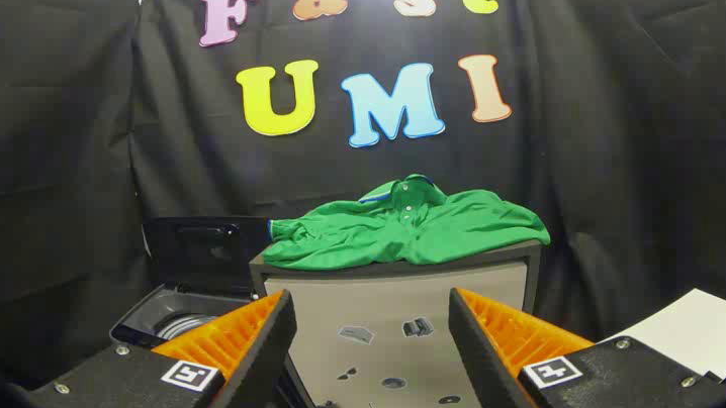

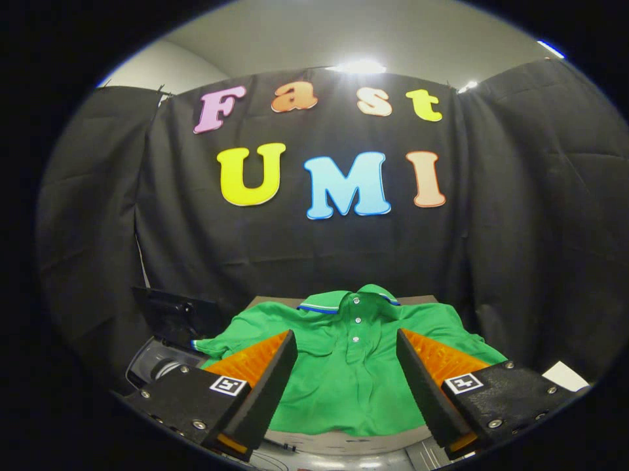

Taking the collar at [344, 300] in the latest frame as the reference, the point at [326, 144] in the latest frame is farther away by 0.58 m.
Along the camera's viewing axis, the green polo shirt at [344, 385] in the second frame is 0.17 m out.
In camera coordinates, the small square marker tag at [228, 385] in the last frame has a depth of 0.06 m.
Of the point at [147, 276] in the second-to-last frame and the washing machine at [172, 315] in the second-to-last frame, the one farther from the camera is the point at [147, 276] in the second-to-last frame.
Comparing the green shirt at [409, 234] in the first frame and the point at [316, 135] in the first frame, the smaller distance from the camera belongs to the green shirt at [409, 234] in the first frame.
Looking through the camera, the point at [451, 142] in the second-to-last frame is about 1.15 m away.
